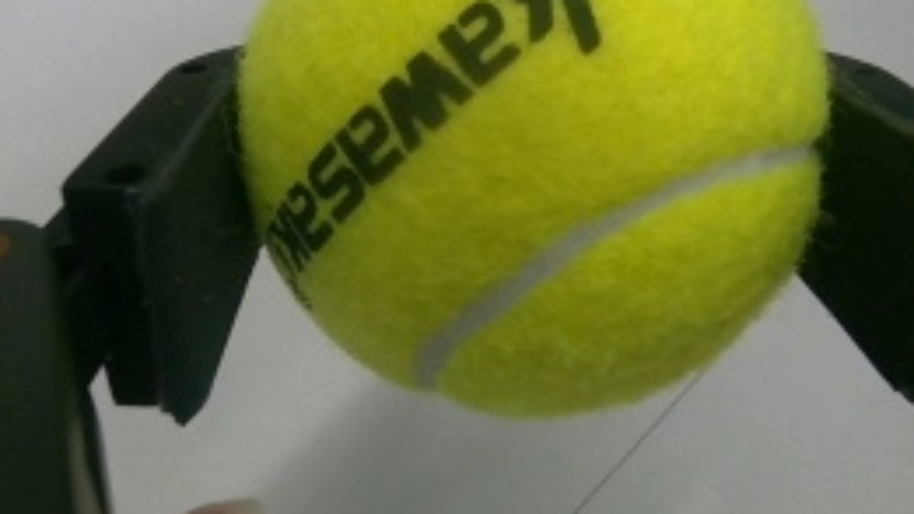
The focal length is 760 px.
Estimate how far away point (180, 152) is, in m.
0.083
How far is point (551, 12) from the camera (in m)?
0.072
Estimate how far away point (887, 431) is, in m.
0.185
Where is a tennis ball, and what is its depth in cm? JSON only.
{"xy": [534, 71], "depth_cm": 7.2}
